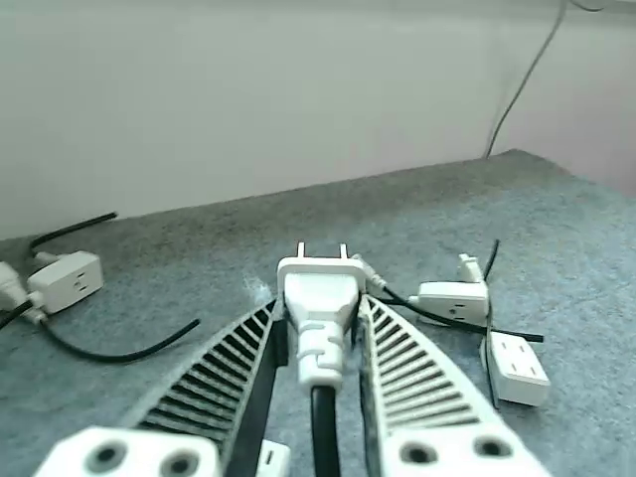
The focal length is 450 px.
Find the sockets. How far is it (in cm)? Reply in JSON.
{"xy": [517, 365], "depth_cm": 28.3}
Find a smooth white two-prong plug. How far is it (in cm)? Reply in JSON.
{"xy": [316, 332], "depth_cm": 12.1}
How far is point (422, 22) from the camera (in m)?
0.514
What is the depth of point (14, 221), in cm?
41.7
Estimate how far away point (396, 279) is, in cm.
40.0
